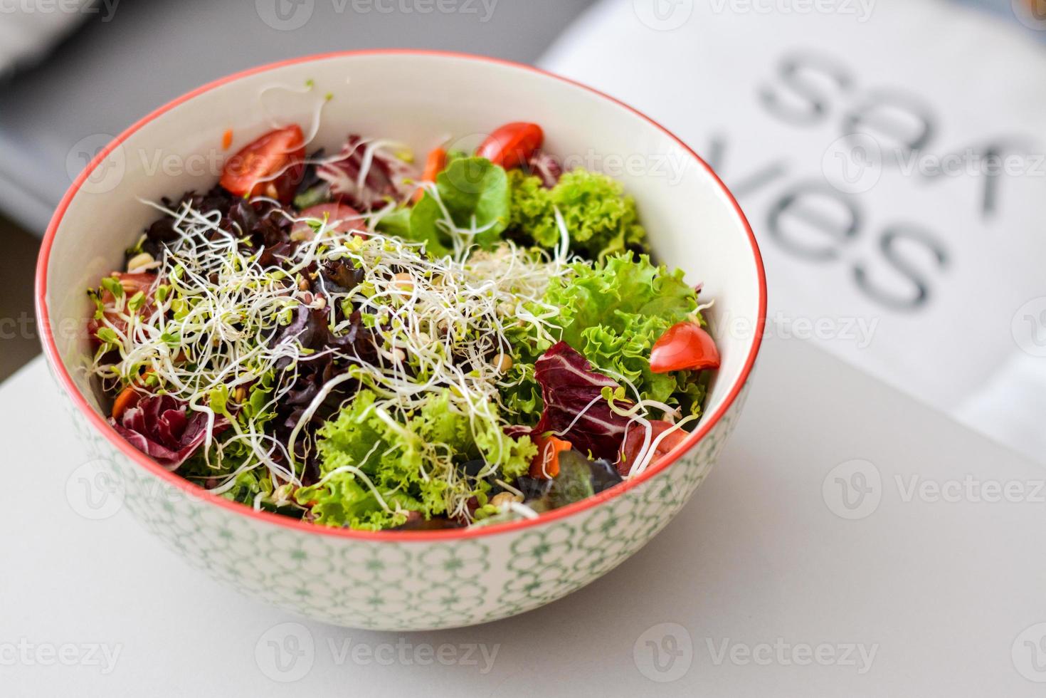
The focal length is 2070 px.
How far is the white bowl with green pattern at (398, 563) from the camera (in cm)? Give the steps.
Opposite edges: (36, 330), (765, 330)
True size ≈ 24.0 cm
Apparent size = 765 − 36 = 729 px
Distance from the camera = focal length × true size ÷ apparent size = 2070 × 24.0 ÷ 729 = 68.1 cm
